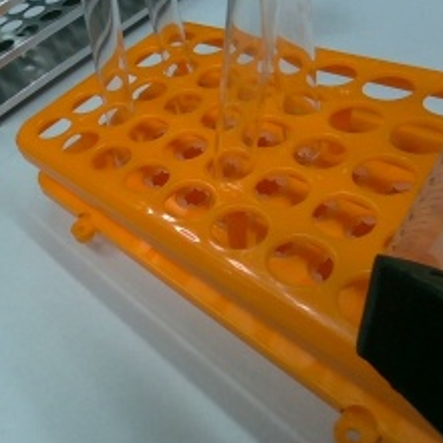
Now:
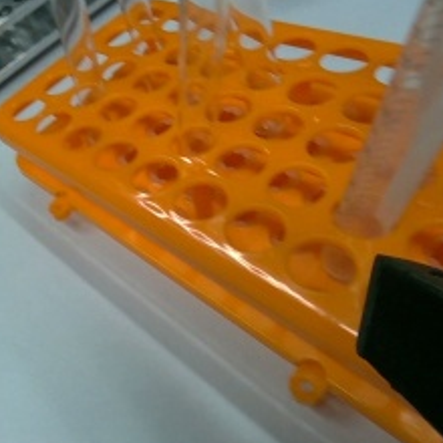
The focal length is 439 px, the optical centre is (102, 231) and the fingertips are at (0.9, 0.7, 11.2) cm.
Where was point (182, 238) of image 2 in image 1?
[212, 265]
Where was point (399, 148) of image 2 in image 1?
out of view
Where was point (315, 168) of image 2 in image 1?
[362, 198]
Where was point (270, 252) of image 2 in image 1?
[317, 287]
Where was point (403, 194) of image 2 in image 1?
out of view
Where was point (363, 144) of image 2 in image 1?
[417, 175]
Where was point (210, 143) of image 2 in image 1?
[246, 169]
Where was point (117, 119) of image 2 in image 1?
[147, 141]
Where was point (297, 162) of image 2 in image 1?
[343, 191]
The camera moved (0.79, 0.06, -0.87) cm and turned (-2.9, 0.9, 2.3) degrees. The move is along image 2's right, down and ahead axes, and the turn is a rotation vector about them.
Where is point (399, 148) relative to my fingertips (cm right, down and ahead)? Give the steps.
In image 1: out of view, so can't triangulate
Depth ≈ 10.6 cm
Right of the camera = (x - centre x) · depth / focal length = (399 - 102) · 10.6 / 439 = 7.2 cm
Down from the camera = (y - centre y) · depth / focal length = (148 - 231) · 10.6 / 439 = -2.0 cm
From the fingertips = (right, down, depth) - fingertips = (7.2, -2.0, 10.6) - (0.9, 0.7, 11.2) = (6.3, -2.7, -0.6) cm
If I closed now, would that point be between the fingertips? no
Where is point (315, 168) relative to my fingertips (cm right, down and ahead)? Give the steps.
In image 1: (362, 198)
Lens distortion: small
Corrected for the turn = (362, 198) rotated by (2.9, -0.9, -2.3) degrees = (352, 166)
Shift in x = 352 - 315 = 37 px
Pixels from centre = 352 - 102 = 250 px
Depth = (focal length · move right - pixels from centre · move ahead) / shift = (439 · 0.79 - 250 · (-0.87)) / 37 = (346.81 - (-217.5)) / 37 = 564.31 / 37 = 15.3 cm
Right of the camera = (x - centre x) · depth / focal length = (315 - 102) · 15.3 / 439 = 7.4 cm
Down from the camera = (y - centre y) · depth / focal length = (168 - 231) · 15.3 / 439 = -2.2 cm
From the fingertips = (right, down, depth) - fingertips = (7.4, -2.2, 15.3) - (0.9, 0.7, 11.2) = (6.5, -2.9, 4.1) cm
If I closed now, would that point be between the fingertips? no
